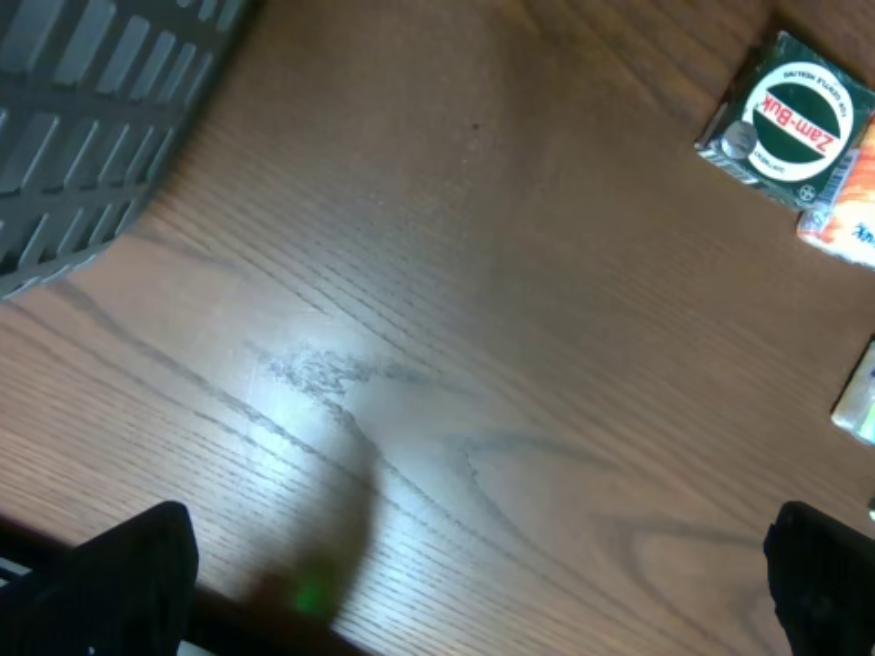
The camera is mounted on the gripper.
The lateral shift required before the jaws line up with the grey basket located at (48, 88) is 12.1 cm to the left.
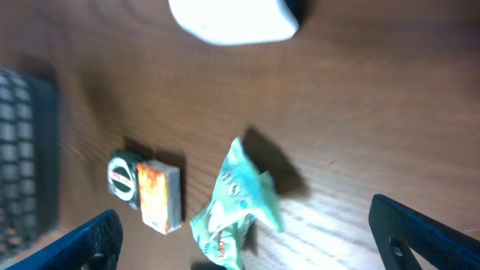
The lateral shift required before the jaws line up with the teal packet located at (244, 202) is 0.5 cm to the right.
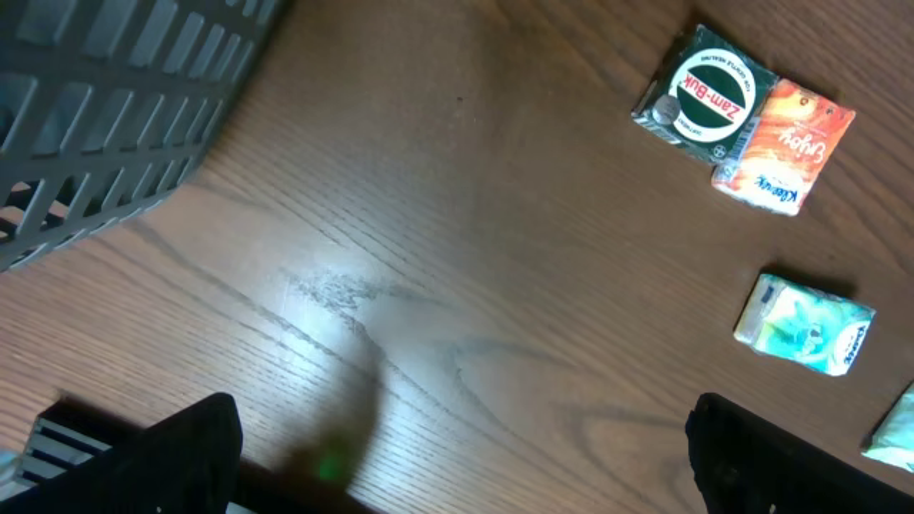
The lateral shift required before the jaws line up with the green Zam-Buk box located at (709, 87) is 15.5 cm to the right.
